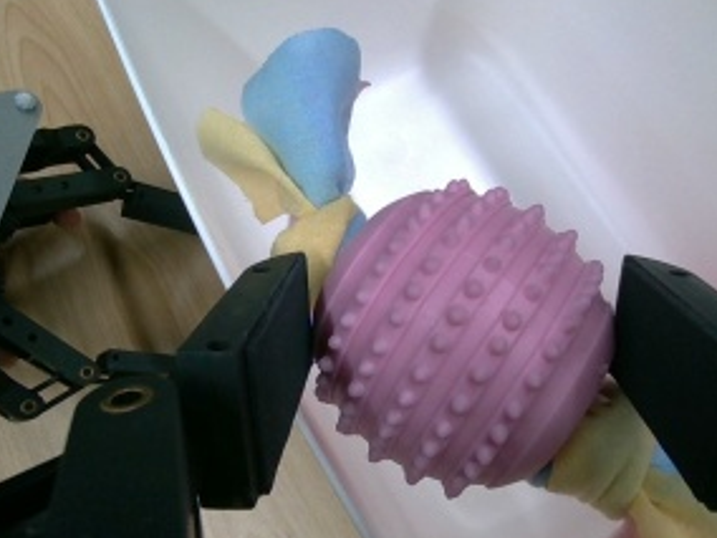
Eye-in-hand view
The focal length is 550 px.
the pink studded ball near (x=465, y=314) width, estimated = 4.9 cm.
